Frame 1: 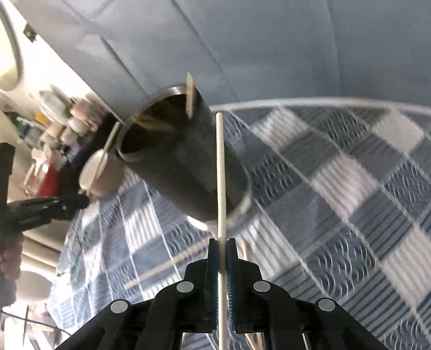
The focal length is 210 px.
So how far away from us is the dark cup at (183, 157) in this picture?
18.9 centimeters
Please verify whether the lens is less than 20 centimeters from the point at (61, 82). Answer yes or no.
no
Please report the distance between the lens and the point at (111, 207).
42.4 centimeters
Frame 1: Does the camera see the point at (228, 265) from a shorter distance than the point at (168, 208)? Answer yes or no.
yes
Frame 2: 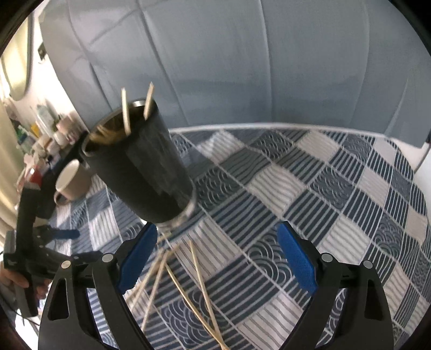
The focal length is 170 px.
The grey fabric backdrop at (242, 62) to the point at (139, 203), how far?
28.5 centimeters
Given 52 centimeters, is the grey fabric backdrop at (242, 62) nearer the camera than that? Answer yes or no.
yes
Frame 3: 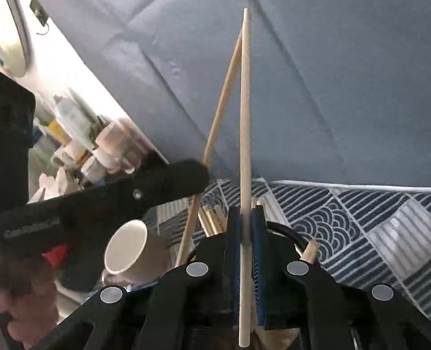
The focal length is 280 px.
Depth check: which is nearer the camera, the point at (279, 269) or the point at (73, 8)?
the point at (279, 269)
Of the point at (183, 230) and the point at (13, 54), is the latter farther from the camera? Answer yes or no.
yes
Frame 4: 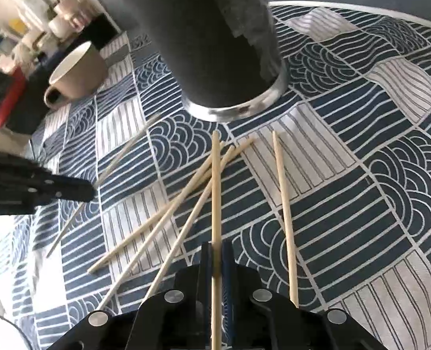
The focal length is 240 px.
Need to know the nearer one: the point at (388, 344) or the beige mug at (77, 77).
the point at (388, 344)
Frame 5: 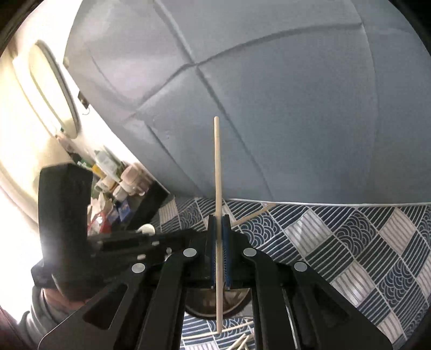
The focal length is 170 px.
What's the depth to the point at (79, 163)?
69.7 centimeters
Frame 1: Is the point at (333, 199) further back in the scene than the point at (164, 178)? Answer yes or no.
yes
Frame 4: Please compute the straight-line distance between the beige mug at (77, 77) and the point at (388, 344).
48.2 centimeters
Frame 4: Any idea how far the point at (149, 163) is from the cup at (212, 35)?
13.4 centimeters
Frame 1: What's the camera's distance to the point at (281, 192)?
27.8 centimeters
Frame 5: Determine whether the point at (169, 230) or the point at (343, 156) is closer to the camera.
the point at (343, 156)
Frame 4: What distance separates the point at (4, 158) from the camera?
17.1 centimeters
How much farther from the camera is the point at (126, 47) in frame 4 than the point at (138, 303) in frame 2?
24.7 centimeters
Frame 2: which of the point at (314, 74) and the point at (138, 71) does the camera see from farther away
the point at (138, 71)
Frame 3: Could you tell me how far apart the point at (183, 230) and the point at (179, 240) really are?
2.1 centimeters
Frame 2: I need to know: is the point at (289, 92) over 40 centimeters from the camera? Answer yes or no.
no
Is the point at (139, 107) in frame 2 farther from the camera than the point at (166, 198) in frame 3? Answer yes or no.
yes
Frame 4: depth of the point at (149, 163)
23.3 centimeters
